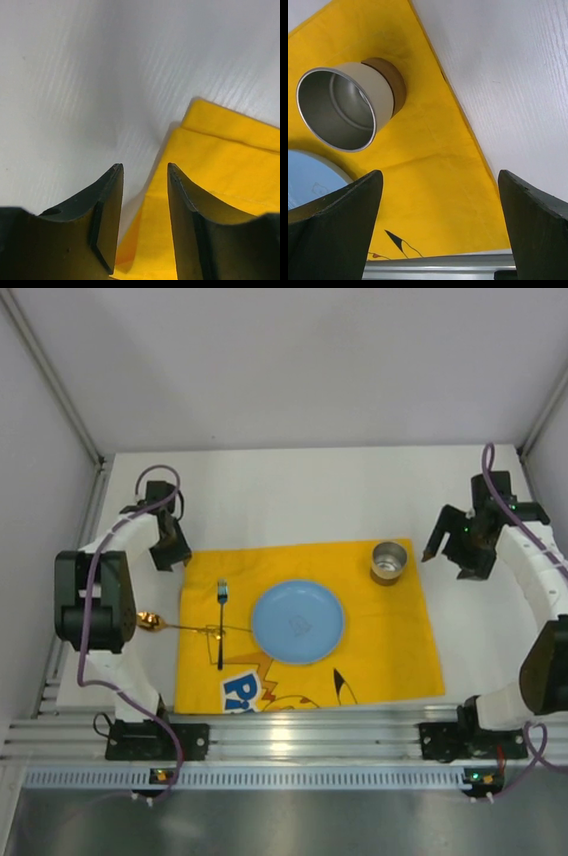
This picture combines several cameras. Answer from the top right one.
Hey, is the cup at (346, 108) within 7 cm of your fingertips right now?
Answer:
nope
